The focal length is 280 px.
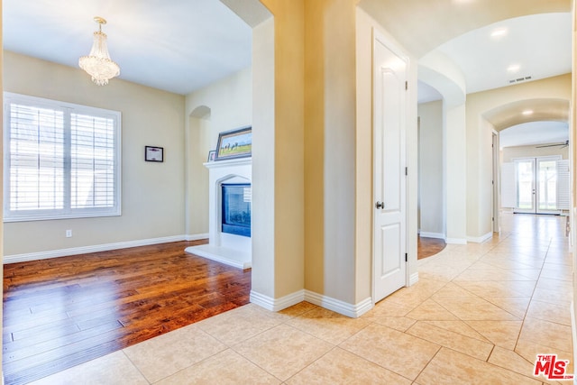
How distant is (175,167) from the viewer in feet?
18.6

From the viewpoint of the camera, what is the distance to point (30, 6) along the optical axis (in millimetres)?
2969

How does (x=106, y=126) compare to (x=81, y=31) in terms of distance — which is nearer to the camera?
(x=81, y=31)

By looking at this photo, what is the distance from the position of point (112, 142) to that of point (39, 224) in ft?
5.28

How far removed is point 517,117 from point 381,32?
5.40 meters

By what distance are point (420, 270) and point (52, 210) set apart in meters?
5.27

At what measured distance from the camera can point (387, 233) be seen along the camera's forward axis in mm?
2641

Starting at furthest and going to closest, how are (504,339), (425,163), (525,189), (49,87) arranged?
1. (525,189)
2. (425,163)
3. (49,87)
4. (504,339)

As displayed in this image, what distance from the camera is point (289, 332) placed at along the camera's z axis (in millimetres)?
2041

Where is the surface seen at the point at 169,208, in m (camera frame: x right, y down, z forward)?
(-2.34, 0.32, 5.57)

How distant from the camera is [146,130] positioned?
5246mm

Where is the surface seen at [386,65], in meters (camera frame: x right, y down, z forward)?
(0.91, -1.18, 2.64)

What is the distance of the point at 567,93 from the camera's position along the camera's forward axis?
15.4 ft

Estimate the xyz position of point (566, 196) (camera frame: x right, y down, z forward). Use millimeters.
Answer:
(10487, 136, 10734)

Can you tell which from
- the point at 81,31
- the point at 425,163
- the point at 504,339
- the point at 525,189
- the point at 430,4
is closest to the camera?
the point at 504,339

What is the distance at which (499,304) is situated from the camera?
2.48m

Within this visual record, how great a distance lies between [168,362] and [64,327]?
1060 millimetres

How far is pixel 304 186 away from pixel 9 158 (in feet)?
13.9

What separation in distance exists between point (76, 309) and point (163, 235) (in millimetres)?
3105

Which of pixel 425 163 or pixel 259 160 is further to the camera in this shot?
pixel 425 163

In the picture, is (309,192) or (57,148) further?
(57,148)

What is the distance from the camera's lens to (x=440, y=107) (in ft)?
19.4

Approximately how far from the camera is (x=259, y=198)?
2539mm
